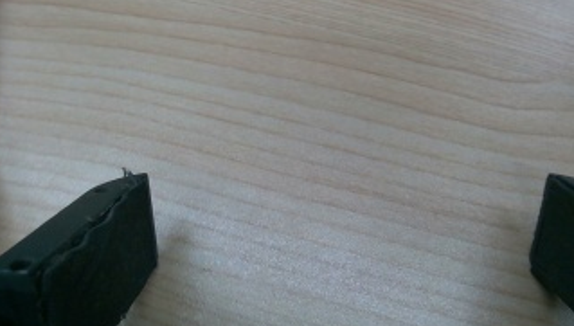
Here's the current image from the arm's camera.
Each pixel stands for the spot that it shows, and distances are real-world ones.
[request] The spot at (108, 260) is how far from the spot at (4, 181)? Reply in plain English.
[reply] I get 6.3 centimetres.
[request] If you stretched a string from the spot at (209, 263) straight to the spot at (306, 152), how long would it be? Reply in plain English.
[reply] I'd say 3.9 centimetres.
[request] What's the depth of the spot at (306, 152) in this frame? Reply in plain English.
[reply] About 10.9 centimetres from the camera.
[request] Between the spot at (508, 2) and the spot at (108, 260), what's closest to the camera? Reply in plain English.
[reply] The spot at (108, 260), I think.
